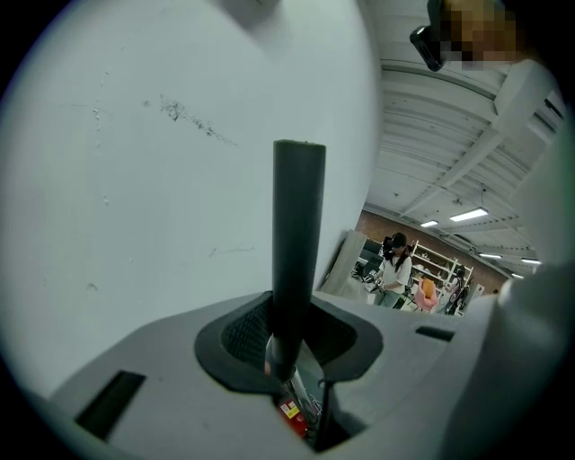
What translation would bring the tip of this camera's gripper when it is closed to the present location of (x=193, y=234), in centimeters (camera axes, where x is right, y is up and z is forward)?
(-12.7, 4.7, 4.1)

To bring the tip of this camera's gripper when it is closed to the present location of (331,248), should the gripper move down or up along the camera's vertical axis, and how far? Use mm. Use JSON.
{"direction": "down", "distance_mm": 72}

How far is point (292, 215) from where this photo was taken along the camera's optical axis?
0.200 ft

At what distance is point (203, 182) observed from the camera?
14.0 centimetres

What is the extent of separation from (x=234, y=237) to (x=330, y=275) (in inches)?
35.97

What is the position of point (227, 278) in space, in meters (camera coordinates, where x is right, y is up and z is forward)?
(-0.108, -0.088, 0.222)

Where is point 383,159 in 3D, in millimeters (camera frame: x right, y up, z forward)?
(1871, 1377, 2194)

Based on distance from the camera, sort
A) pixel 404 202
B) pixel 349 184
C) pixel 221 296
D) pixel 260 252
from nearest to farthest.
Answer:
pixel 221 296 < pixel 260 252 < pixel 349 184 < pixel 404 202

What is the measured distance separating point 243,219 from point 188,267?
0.350 ft

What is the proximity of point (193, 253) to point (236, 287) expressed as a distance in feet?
0.410

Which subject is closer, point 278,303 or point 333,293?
point 278,303

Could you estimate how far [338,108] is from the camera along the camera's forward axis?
31.5cm

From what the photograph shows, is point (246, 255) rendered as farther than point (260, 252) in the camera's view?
No

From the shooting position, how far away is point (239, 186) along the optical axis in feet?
0.598

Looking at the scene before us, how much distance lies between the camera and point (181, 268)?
148 millimetres

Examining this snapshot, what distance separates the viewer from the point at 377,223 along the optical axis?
4692 millimetres

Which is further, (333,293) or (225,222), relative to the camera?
(333,293)

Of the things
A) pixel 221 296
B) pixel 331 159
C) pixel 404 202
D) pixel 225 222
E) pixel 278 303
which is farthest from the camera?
pixel 404 202

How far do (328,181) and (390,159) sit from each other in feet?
8.858

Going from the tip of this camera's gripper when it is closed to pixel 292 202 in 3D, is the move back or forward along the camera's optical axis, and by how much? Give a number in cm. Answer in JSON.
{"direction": "back", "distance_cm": 5.1}

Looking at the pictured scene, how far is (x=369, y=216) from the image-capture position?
15.961ft

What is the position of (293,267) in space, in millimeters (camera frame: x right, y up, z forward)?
(2, -20, 69)

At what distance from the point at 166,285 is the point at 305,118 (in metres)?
0.372

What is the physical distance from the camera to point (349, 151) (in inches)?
20.23

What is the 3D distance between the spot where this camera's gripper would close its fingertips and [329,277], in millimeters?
957

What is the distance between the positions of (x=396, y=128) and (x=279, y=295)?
245.4cm

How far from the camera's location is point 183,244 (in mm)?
143
